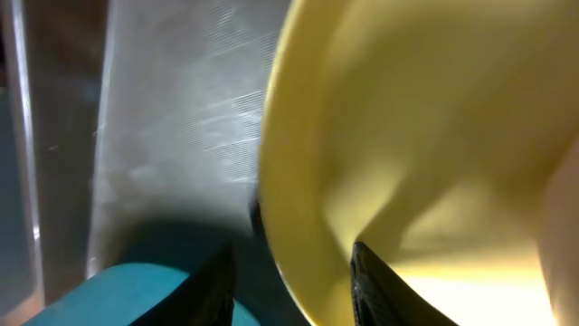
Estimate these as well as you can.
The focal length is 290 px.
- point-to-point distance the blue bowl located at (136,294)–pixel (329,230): 3.3 in
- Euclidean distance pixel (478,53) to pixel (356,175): 1.5 in
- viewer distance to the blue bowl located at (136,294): 4.5 in
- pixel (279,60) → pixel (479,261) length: 3.0 in
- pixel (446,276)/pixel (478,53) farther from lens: Pixel (446,276)
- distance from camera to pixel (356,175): 3.2 in
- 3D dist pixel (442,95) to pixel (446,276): 2.1 in
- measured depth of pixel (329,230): 3.5 in
